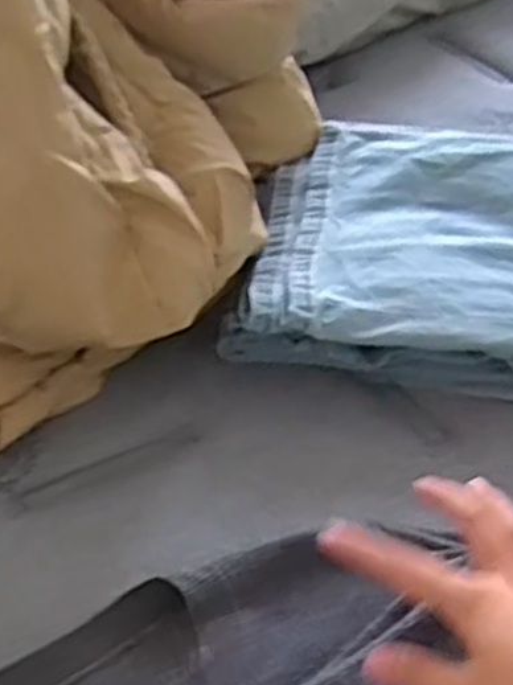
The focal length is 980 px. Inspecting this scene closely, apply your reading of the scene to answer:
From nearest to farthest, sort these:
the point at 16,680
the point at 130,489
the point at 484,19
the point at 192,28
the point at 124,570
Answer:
the point at 16,680 → the point at 124,570 → the point at 130,489 → the point at 192,28 → the point at 484,19

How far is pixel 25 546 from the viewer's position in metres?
0.594

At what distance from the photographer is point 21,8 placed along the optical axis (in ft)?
1.798

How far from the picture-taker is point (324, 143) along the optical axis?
799mm

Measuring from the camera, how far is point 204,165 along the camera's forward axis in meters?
0.643

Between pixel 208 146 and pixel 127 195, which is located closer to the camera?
pixel 127 195

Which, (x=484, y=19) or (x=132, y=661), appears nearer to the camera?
(x=132, y=661)

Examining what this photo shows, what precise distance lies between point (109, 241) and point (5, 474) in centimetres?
17.0

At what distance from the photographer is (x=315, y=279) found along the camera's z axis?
662 millimetres

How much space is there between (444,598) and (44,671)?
22.2 cm

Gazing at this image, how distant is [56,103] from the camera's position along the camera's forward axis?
552 mm

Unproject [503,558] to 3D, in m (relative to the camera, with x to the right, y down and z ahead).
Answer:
(0.116, 0.101, 0.448)

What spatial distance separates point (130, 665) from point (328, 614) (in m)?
0.113

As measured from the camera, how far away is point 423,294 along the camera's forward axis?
0.658 metres

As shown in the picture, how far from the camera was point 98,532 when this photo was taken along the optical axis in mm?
602

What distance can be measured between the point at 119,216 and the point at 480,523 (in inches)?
10.54

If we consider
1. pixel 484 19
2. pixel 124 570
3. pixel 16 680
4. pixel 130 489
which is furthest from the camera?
pixel 484 19

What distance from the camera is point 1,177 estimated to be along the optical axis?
562 millimetres

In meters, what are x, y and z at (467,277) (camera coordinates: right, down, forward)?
(0.143, -0.043, 0.675)

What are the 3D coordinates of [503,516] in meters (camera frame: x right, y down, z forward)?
(0.122, 0.085, 0.473)

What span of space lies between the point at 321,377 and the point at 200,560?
0.577 ft

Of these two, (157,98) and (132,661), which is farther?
(157,98)

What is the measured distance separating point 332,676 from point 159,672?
0.313ft
